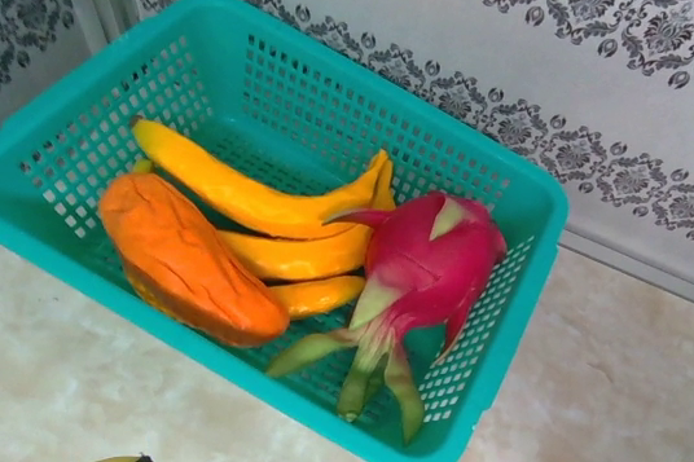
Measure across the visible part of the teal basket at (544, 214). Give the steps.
Actual size ≈ 35.8 cm
Edge pixels: (54, 84), (515, 350)
Apparent size = sqrt((515 - 54)^2 + (350 - 84)^2) = 532 px
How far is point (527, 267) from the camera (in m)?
0.365
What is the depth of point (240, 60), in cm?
44.0
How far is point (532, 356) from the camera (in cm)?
45.5
